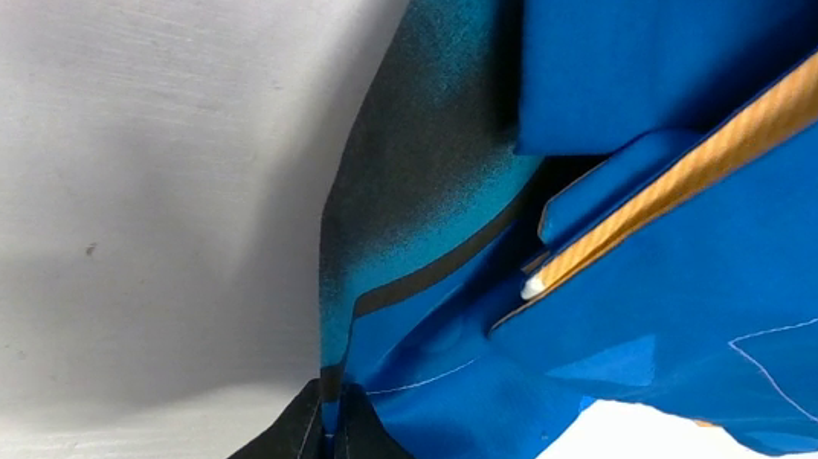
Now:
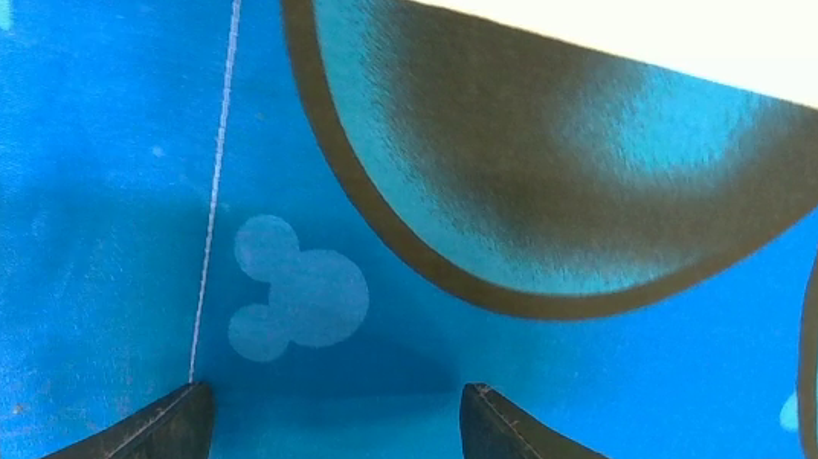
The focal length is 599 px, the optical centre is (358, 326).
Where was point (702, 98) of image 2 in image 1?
out of view
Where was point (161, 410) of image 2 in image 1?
on the gripper
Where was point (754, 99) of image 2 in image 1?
out of view
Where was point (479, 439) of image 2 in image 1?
on the gripper
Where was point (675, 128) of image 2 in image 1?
out of view
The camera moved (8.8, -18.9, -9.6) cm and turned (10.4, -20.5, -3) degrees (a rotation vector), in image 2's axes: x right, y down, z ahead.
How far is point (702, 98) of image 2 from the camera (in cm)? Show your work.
Match in image 1: out of view, so can't triangulate
Depth ≈ 13.0 cm
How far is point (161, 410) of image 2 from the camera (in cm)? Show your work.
Match in image 1: it moves with the camera, so can't triangulate
Depth ≈ 11.8 cm
